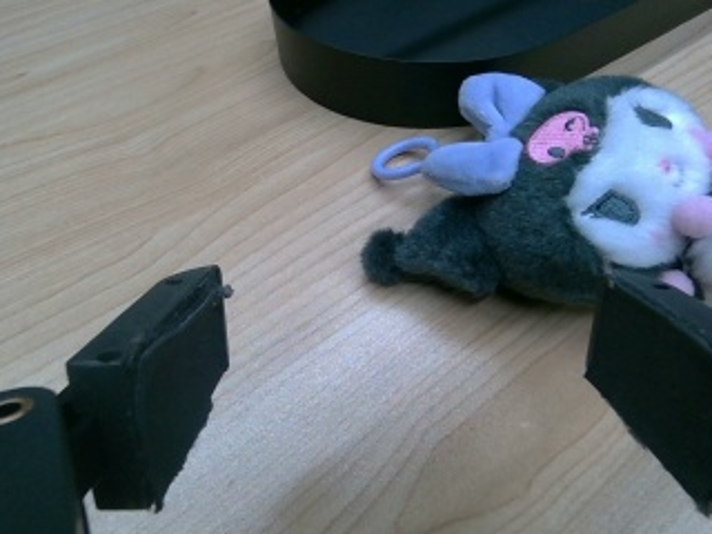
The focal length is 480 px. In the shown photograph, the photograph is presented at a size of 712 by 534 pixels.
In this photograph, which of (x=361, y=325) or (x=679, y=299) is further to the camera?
(x=361, y=325)

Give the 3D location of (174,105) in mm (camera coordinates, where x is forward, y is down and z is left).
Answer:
(229, -76, 86)

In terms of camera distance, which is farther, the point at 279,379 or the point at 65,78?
the point at 65,78

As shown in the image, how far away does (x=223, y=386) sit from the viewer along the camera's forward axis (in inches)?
5.60

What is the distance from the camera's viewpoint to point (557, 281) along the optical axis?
0.425ft

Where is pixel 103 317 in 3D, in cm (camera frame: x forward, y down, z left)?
(15.9, 1.7, 8.3)

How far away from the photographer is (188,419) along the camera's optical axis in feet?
0.268

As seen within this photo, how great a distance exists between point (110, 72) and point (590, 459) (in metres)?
0.272

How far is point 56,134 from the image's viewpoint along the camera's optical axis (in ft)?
0.721

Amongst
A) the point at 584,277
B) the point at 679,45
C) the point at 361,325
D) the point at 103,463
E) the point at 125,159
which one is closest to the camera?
the point at 103,463

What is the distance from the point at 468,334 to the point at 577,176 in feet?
0.181

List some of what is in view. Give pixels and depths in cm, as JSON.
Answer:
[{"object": "plush", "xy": [566, 212], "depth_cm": 12.5}]

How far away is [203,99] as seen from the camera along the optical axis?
0.230m

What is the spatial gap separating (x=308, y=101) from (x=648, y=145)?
148 mm

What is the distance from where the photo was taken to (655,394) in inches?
2.95

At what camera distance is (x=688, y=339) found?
0.068 meters

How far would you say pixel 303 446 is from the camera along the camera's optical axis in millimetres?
131

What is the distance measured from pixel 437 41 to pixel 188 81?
0.416ft
